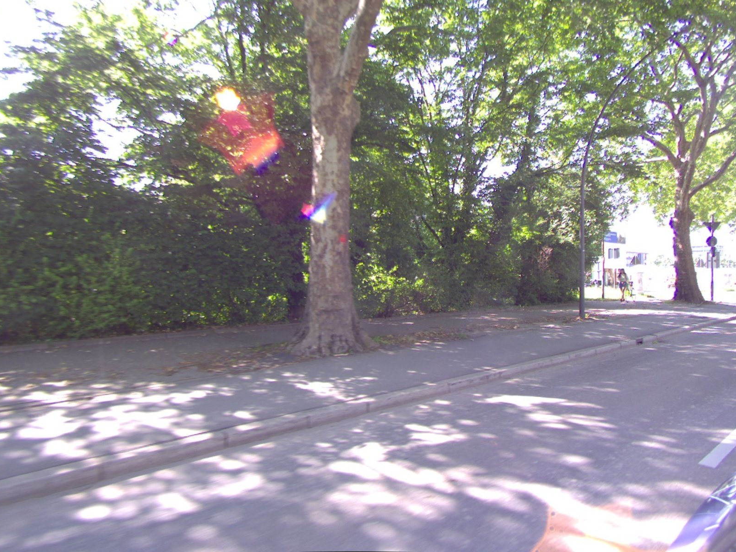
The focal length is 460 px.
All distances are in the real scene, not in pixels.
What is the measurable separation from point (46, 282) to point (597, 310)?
1753 centimetres

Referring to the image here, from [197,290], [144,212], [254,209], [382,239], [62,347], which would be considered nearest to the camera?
[62,347]

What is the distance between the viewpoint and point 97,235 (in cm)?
847

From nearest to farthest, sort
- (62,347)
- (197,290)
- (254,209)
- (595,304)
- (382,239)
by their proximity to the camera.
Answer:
1. (62,347)
2. (197,290)
3. (254,209)
4. (382,239)
5. (595,304)

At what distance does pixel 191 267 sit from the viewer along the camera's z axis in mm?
9791

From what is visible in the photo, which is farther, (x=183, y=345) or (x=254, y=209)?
(x=254, y=209)

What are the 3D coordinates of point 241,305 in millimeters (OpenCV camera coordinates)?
(-3058, 689, 10967)

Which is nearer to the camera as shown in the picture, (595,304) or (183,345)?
(183,345)

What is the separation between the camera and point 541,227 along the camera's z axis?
21768 mm

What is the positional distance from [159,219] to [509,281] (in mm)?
14111

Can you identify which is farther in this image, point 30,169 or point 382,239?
point 382,239

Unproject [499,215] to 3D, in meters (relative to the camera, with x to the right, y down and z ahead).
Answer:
(5.19, -2.30, 18.17)

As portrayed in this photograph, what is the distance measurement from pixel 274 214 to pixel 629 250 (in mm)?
47516

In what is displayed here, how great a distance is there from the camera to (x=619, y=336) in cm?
1101

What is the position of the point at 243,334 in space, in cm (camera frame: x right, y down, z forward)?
(-271, 122, 984)

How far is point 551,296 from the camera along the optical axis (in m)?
20.4

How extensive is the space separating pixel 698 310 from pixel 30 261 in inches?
874

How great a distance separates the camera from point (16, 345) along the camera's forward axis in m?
7.77

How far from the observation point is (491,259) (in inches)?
702

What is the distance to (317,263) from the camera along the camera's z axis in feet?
25.8

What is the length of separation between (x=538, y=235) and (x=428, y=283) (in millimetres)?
8160

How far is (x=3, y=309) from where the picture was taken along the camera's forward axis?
7648 mm

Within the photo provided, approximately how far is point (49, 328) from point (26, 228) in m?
1.77
